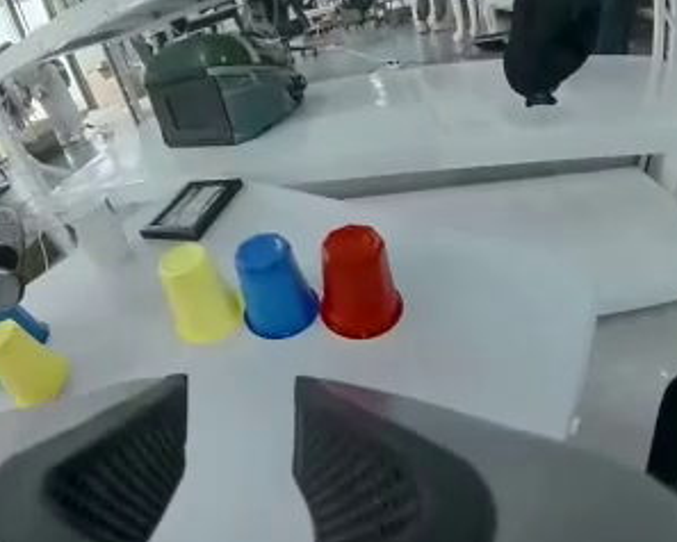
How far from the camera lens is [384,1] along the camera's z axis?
12.619ft

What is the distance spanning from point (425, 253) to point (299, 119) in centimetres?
55.9

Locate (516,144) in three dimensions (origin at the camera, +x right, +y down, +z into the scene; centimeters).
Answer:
(32.0, -20.7, 57.4)

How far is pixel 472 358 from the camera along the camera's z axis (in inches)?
10.63

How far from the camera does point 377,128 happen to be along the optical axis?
0.663m

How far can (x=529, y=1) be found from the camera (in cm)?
36.4

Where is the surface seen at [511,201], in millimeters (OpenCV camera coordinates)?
(353, -129, 685)

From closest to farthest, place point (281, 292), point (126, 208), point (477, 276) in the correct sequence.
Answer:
point (281, 292) < point (477, 276) < point (126, 208)

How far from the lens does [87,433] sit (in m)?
0.066

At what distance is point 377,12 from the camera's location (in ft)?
12.931

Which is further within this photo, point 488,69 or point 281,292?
point 488,69

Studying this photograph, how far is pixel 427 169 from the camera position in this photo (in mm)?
607

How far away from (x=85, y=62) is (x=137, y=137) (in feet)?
14.849

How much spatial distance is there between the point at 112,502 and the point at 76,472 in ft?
0.063

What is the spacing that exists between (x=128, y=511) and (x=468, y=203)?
0.694 meters

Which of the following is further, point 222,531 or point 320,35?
point 320,35

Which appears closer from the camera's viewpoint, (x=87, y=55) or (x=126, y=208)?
(x=126, y=208)

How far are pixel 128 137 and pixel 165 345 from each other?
3.151ft

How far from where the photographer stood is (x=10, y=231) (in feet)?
2.145

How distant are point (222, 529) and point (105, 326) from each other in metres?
0.262

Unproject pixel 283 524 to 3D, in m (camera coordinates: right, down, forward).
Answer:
(-0.026, 0.162, 0.198)

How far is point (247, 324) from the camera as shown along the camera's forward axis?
0.322 meters

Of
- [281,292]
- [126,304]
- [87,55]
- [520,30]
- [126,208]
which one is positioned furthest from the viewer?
[87,55]
